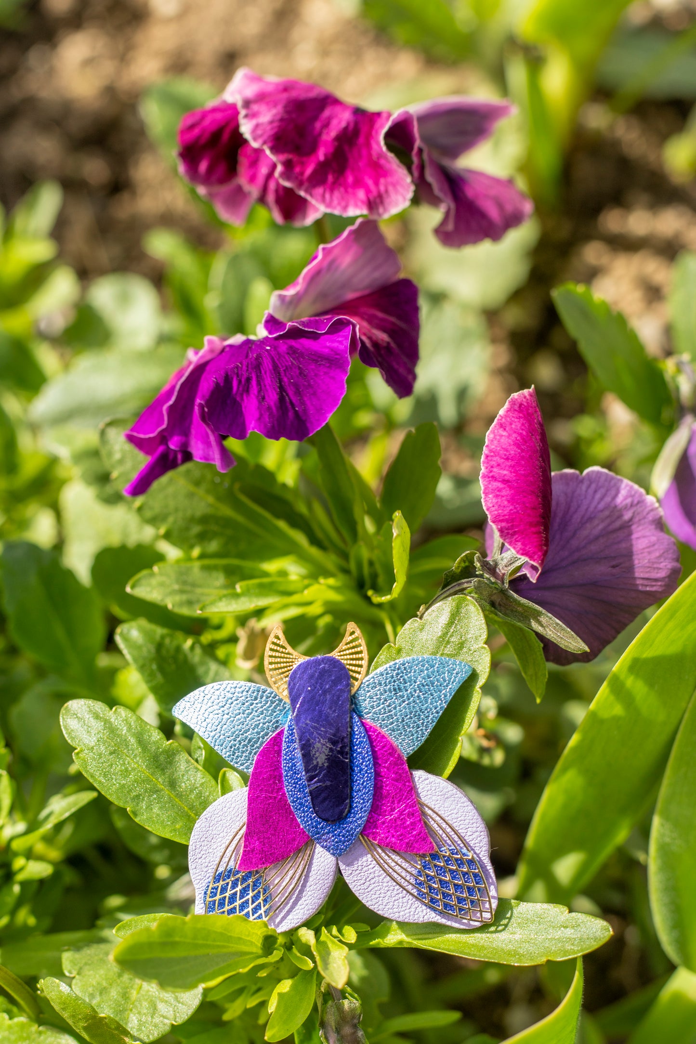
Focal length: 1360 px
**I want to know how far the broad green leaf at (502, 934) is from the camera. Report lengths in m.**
0.220 m.

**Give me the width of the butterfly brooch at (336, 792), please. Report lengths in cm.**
5.6 cm.

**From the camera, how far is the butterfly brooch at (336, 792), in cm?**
22.5 cm.

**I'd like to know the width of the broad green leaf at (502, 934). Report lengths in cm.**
1.0 cm.

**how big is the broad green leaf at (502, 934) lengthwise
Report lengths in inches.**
1.6 in.

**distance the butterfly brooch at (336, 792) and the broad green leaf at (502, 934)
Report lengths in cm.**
3.5 cm.

